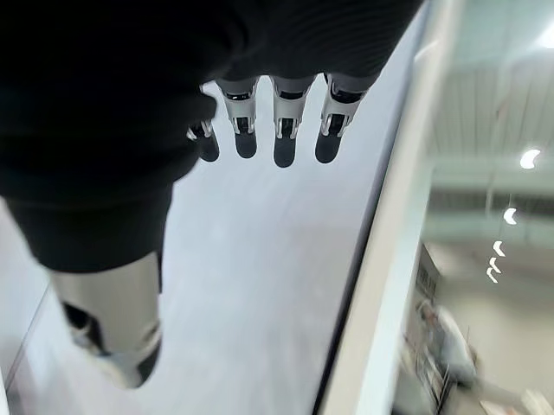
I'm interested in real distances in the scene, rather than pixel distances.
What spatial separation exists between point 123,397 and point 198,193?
12.41 inches

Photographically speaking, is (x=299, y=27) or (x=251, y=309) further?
(x=251, y=309)

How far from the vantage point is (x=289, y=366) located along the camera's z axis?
0.274 meters

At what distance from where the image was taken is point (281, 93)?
0.138 metres

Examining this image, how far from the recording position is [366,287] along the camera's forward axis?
267 mm

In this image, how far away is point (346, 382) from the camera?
24.5 centimetres

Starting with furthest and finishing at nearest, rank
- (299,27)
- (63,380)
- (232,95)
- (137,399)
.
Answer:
(63,380), (137,399), (232,95), (299,27)

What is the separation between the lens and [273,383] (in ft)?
0.903

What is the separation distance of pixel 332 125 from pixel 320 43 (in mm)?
79

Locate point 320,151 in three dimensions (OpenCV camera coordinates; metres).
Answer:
(0.035, -0.042, 0.168)

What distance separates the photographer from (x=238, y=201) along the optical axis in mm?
412

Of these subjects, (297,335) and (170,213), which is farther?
(170,213)

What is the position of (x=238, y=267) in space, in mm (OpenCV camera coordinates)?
(-34, 63, 360)

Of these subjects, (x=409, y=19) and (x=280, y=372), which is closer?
(x=409, y=19)

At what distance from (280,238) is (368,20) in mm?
287

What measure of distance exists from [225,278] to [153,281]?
30.3cm

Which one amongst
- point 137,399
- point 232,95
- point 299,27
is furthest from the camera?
point 137,399

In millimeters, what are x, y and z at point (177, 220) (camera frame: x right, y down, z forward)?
(-152, 0, 475)

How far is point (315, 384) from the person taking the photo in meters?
0.255

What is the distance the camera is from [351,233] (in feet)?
0.973

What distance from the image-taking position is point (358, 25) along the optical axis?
66 millimetres

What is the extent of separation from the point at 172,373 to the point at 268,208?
0.244 m

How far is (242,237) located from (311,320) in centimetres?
14.7
